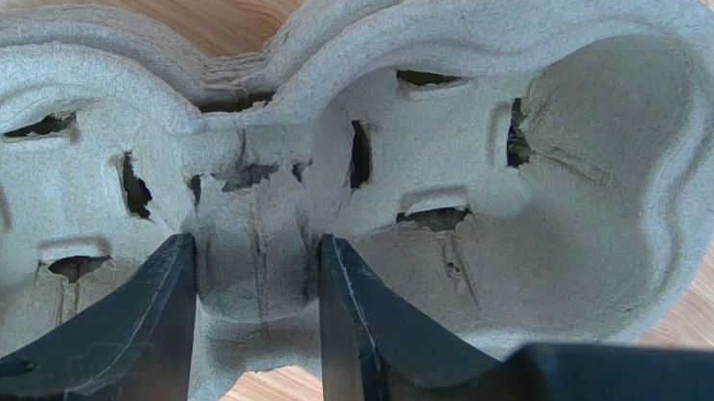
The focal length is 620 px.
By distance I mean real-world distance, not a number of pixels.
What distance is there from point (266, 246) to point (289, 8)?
88mm

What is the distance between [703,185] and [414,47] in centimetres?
7.9

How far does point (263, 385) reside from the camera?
0.253 m

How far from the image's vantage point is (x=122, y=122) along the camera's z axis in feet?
0.487

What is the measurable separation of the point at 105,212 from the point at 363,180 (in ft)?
0.236

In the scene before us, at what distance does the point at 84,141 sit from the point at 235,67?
5.0cm

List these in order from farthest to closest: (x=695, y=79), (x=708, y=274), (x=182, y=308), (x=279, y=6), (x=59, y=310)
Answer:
(x=708, y=274) → (x=279, y=6) → (x=59, y=310) → (x=695, y=79) → (x=182, y=308)

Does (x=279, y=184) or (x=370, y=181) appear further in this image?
(x=370, y=181)

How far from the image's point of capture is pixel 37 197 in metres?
0.157

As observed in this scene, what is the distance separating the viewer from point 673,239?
162 millimetres

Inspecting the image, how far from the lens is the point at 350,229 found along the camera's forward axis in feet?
0.581

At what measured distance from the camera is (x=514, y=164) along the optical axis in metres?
0.185

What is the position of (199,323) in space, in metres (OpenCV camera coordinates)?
(-0.038, 0.030, 0.147)

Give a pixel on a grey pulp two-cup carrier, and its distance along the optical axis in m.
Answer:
(253, 194), 0.129 m

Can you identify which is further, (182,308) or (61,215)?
(61,215)

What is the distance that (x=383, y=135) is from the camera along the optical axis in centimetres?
17.0

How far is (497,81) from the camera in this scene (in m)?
0.170

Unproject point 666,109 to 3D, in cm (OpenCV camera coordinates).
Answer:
(6.8, -2.1, 15.1)
